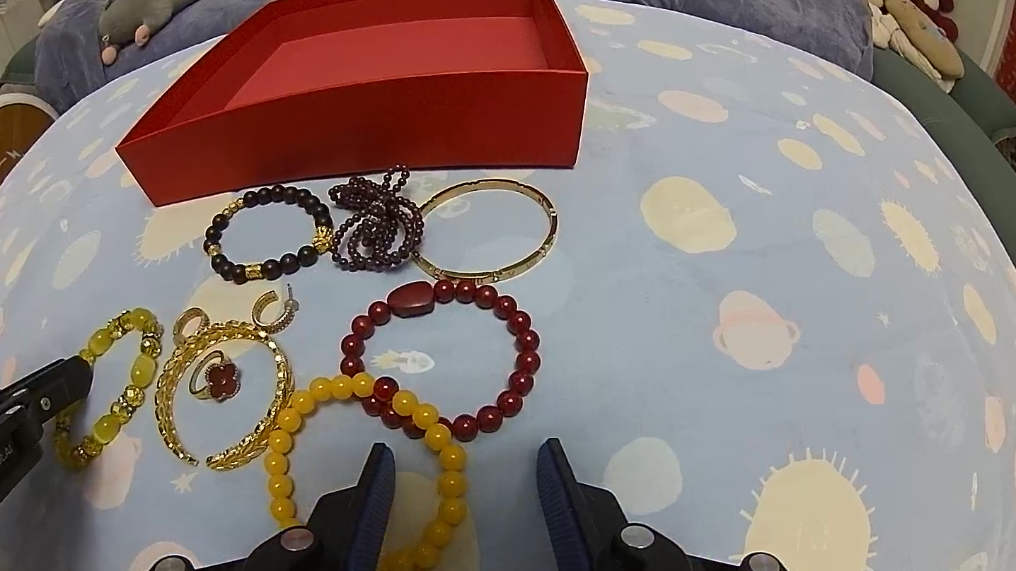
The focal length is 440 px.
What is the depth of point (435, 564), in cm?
11.2
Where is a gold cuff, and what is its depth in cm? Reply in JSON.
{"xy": [449, 193], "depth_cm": 18.5}
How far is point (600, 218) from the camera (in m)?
0.173
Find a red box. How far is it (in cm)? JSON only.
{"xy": [422, 59], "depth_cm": 26.0}
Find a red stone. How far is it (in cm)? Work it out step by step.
Position in the image: (414, 298)
Edges: (388, 305), (434, 294)
Apparent size = √((434 − 388)² + (305 − 294)²) = 47 px
True size ≈ 1.6 cm
Depth = focal length × true size ÷ apparent size = 440 × 1.6 ÷ 47 = 15.0 cm
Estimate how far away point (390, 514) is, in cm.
12.0
